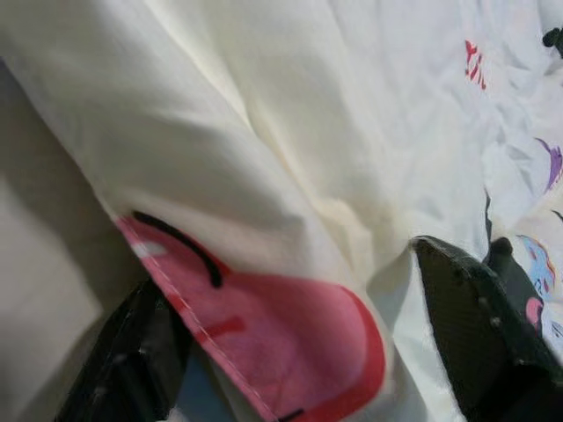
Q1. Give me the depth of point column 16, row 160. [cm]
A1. 7.8 cm

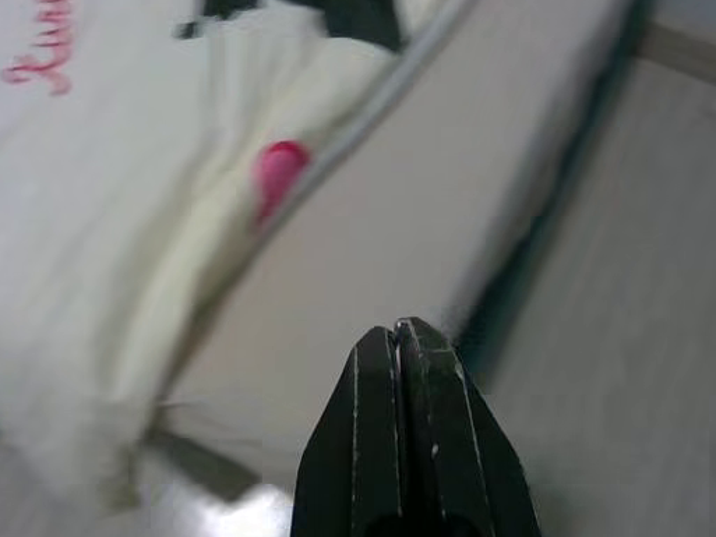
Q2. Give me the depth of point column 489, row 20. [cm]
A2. 49.7 cm

